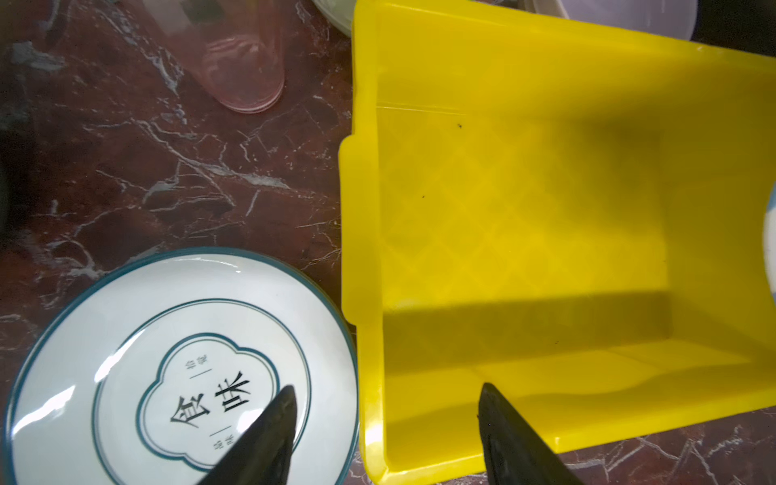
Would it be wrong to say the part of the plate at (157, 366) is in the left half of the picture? no
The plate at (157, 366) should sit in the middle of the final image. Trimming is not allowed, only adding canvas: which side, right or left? left
